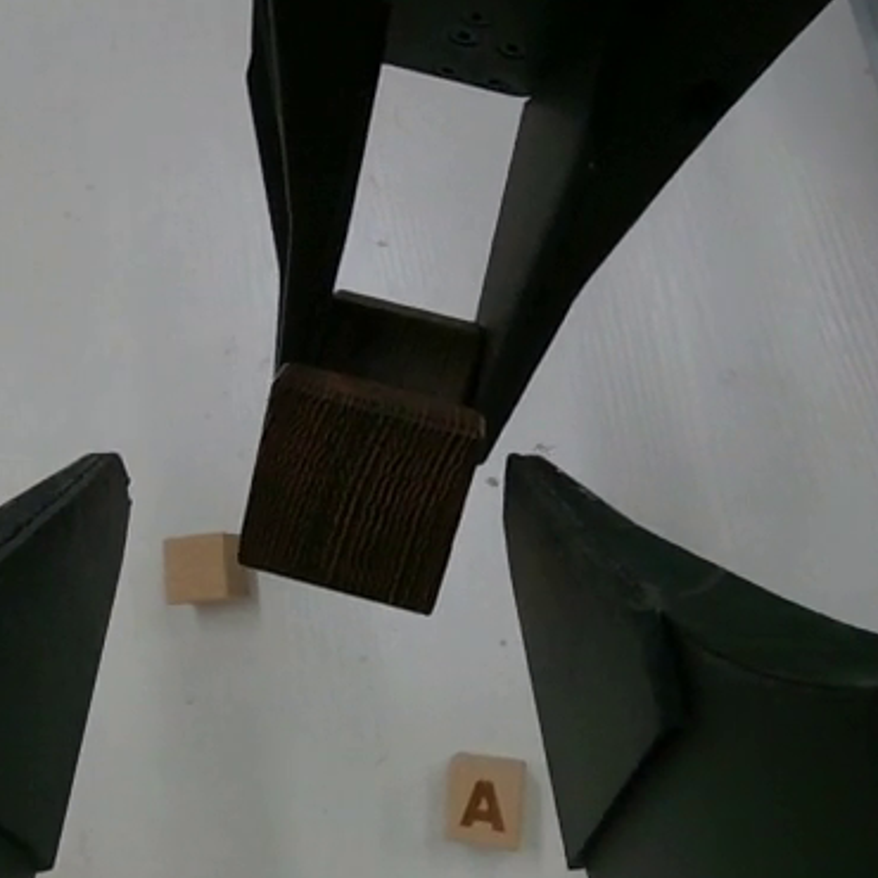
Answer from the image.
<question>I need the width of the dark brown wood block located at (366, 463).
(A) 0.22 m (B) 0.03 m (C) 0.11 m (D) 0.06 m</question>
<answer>(B)</answer>
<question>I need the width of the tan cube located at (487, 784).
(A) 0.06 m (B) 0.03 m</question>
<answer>(B)</answer>
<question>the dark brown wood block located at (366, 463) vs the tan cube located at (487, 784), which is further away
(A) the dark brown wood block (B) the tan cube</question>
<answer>(B)</answer>
